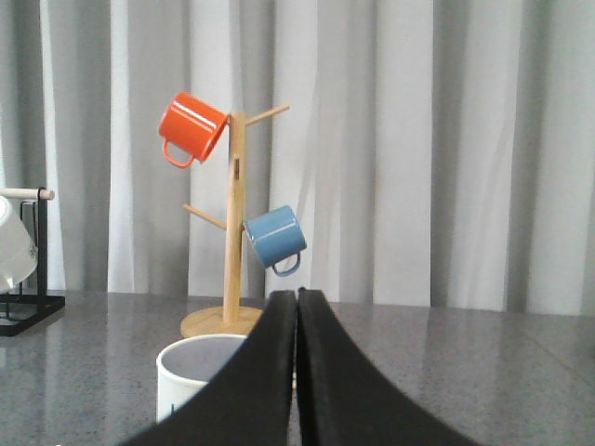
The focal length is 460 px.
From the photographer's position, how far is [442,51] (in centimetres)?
73.0

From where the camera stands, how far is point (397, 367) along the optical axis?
0.531m

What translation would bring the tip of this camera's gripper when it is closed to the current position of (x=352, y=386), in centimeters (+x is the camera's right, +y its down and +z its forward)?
(0.6, -0.5, -4.6)

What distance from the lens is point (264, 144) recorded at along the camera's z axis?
77.2 centimetres

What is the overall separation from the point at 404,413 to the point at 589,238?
82.3cm

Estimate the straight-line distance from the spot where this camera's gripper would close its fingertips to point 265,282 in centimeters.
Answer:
68.0

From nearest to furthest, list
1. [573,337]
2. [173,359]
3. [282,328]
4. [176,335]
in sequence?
1. [282,328]
2. [173,359]
3. [176,335]
4. [573,337]

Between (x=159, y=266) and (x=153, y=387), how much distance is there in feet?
1.180

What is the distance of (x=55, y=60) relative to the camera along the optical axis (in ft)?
2.513

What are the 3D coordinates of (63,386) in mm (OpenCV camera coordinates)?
(-228, 173, 458)

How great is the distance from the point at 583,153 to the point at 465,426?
513mm

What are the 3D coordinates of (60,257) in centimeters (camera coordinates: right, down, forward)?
(-39.9, 7.8, 78.9)

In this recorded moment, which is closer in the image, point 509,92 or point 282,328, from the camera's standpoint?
point 282,328

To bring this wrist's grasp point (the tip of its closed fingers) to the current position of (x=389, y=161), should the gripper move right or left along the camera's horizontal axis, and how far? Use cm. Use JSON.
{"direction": "right", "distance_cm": 15.0}

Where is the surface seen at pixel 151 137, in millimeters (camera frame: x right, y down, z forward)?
(-239, -124, 769)

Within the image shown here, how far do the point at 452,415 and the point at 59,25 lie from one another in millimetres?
805

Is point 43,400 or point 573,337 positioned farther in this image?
point 573,337

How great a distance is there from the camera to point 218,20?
0.743 m

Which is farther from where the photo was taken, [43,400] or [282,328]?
[43,400]

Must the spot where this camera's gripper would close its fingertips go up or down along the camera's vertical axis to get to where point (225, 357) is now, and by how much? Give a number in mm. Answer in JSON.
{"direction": "down", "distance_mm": 79}

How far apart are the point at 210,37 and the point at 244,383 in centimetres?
75.4

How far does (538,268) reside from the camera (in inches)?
30.34

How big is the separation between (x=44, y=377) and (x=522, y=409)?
482 millimetres

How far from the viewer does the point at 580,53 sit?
27.69 inches

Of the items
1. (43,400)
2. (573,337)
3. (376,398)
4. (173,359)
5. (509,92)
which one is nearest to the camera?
(376,398)

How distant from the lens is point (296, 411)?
37.6cm

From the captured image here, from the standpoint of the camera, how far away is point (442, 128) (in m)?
0.749
